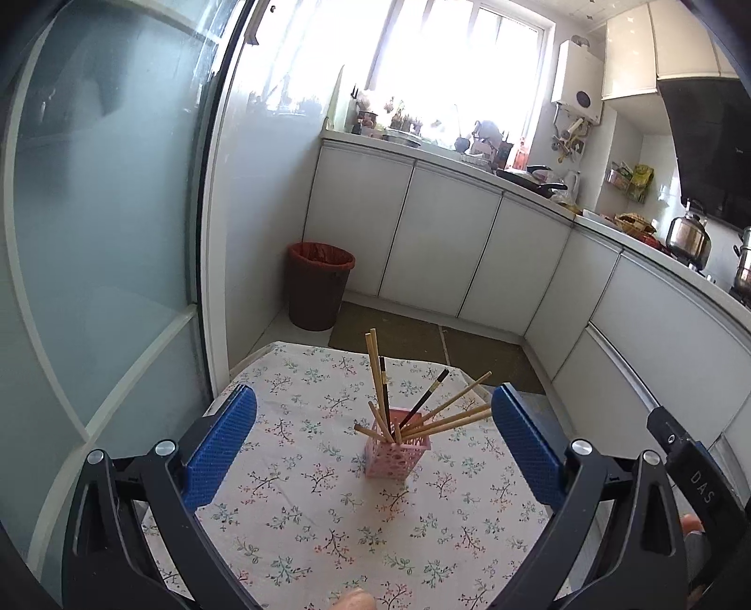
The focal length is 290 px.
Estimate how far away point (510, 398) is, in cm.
9.6
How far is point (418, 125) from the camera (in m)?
1.510
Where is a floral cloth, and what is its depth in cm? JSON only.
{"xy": [295, 517], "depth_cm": 31.2}
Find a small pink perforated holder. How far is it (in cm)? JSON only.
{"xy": [387, 460], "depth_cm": 38.2}
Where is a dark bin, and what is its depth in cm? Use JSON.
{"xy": [319, 270], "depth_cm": 101.8}
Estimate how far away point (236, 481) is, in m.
0.332
